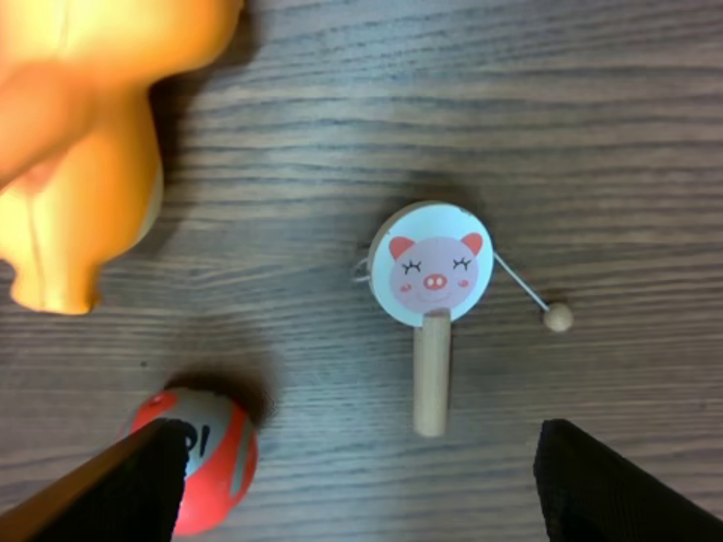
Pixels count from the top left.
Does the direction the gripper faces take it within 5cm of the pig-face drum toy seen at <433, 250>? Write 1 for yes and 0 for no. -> 1
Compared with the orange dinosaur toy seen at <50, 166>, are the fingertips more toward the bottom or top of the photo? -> bottom
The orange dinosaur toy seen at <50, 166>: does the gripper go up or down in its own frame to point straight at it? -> up
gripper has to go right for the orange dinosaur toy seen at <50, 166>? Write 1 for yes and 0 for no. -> 0
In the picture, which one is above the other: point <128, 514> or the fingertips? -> the fingertips
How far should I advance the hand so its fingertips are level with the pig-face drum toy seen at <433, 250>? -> 3.7in
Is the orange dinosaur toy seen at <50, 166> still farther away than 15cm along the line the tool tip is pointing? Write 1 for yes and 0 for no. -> 0
